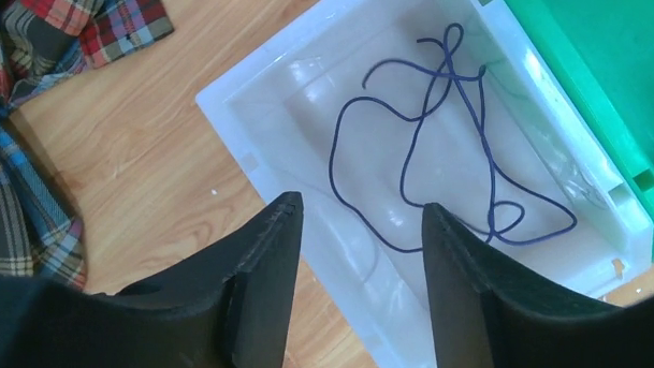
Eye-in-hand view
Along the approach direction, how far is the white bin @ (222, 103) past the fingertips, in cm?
Approx. 5.1 cm

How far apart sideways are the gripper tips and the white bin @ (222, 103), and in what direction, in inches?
2.2 in left

